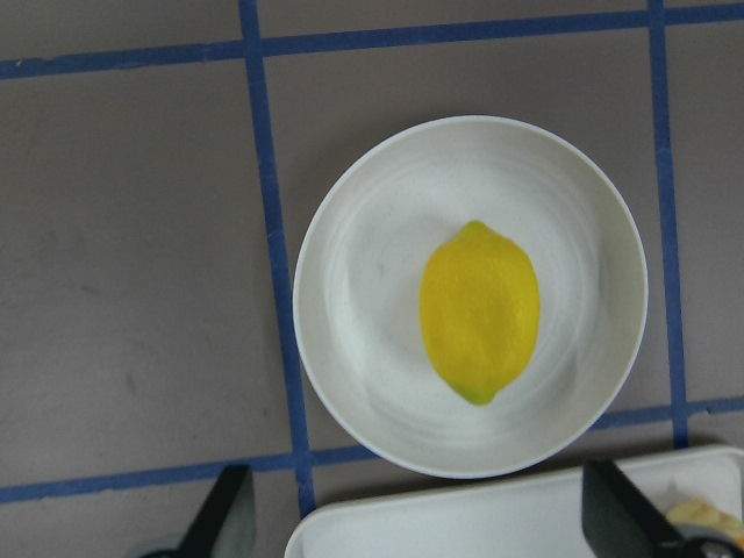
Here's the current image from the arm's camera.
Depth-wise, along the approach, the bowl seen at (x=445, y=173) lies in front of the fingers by 16.2 cm.
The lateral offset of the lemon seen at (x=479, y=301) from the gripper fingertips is 3.9 cm to the right.
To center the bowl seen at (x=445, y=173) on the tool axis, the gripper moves 2.8 cm to the right and 10.1 cm up.
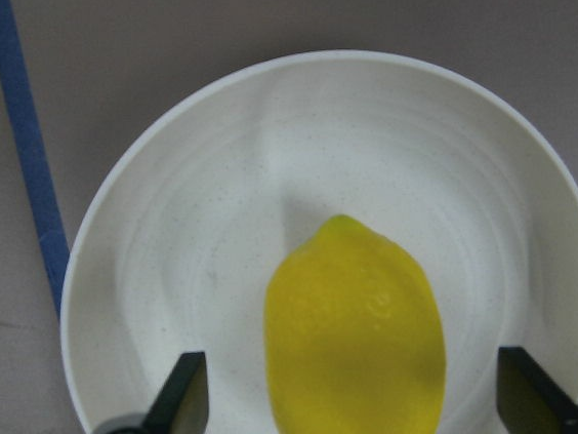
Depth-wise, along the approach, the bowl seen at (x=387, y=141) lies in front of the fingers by 3.4 cm.
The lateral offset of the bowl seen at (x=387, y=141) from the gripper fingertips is 1.7 cm to the right.
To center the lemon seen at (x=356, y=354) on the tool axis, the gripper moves 0.1 cm to the right and 1.2 cm up.
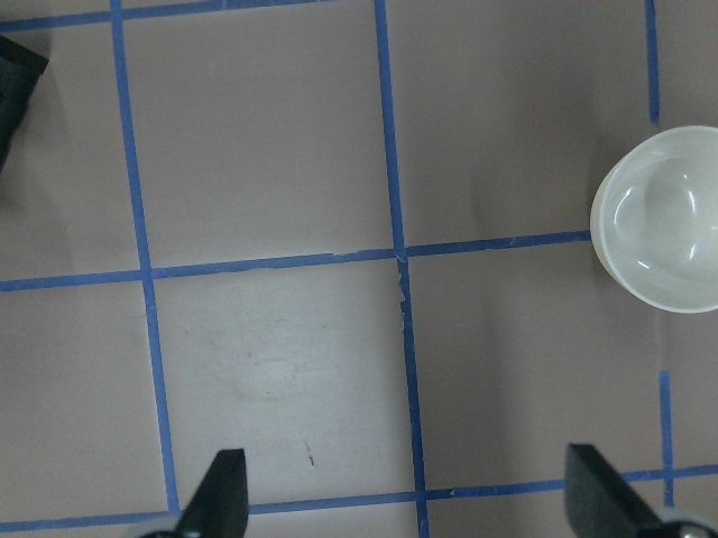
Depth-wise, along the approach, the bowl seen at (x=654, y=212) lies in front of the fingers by 33.3 cm.
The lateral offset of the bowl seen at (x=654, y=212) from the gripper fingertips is 25.6 cm to the right.
